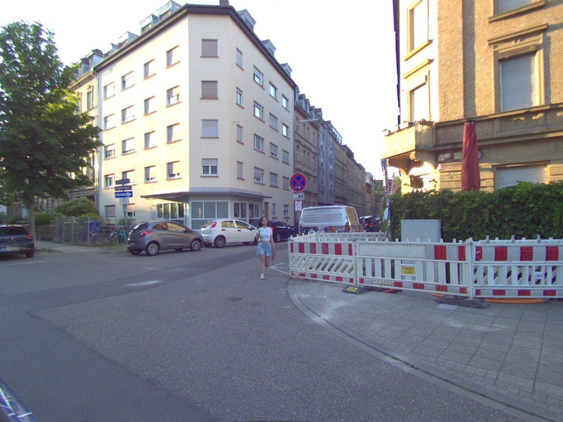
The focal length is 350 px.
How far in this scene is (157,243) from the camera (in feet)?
49.4

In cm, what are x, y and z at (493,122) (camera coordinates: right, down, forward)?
(781, -316, 1307)

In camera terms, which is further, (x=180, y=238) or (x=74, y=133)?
(x=74, y=133)

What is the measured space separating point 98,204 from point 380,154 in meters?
29.5

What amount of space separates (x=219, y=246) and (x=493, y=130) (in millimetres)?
13193

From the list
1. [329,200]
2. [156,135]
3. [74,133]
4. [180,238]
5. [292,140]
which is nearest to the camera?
[180,238]

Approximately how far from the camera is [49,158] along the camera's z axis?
55.3 ft

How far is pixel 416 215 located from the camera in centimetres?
787

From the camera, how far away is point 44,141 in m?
15.1

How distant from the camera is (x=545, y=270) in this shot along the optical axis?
6237 millimetres

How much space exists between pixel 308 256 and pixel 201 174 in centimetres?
1825

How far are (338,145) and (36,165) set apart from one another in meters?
58.2

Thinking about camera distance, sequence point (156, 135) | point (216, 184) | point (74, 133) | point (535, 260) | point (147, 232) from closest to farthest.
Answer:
point (535, 260) < point (147, 232) < point (74, 133) < point (216, 184) < point (156, 135)

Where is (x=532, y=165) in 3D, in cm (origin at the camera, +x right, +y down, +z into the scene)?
(885, -155, 1256)

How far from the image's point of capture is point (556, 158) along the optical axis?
11961 millimetres

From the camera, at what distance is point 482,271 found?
21.3ft

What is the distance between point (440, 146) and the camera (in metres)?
14.0

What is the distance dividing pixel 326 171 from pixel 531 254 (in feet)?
175

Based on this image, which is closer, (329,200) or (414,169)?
(414,169)

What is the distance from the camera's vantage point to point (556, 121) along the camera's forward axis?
39.2ft

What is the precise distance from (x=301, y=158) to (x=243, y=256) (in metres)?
30.7

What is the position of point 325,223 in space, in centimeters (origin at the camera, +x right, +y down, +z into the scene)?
(150, 43, 1206)

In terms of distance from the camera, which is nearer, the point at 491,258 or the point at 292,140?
the point at 491,258
